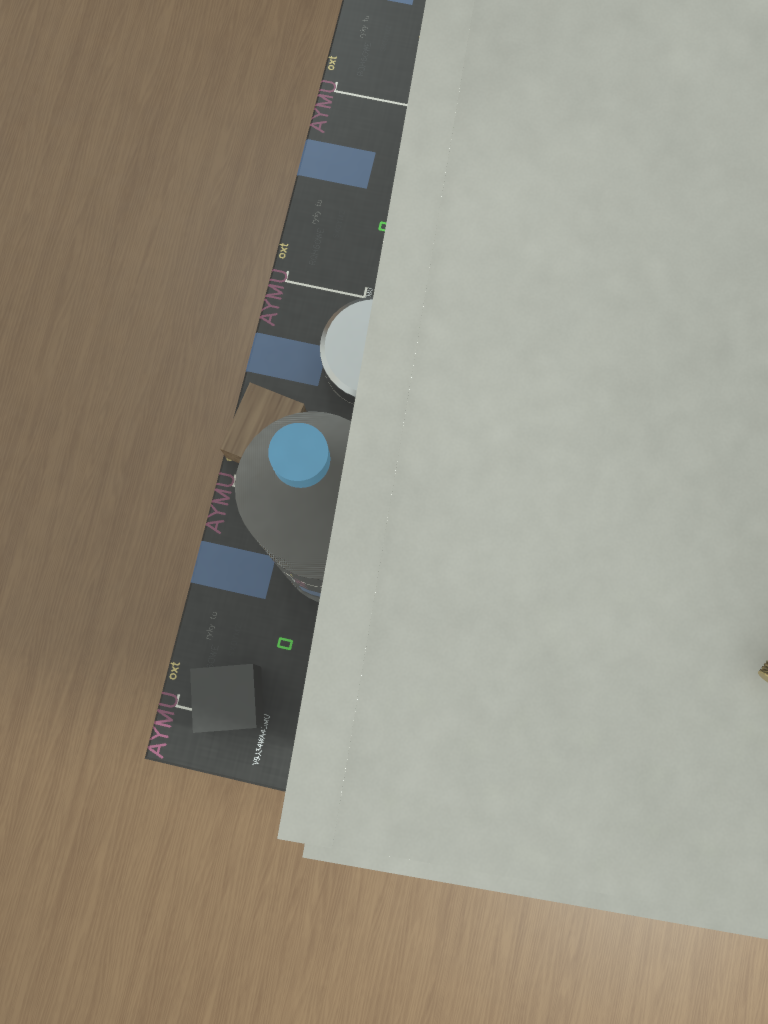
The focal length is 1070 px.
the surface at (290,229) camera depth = 889 mm
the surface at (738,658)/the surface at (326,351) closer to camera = the surface at (738,658)
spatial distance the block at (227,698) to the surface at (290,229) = 391 mm
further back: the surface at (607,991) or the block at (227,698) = the surface at (607,991)
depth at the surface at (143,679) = 1526 mm
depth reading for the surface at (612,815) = 273 mm
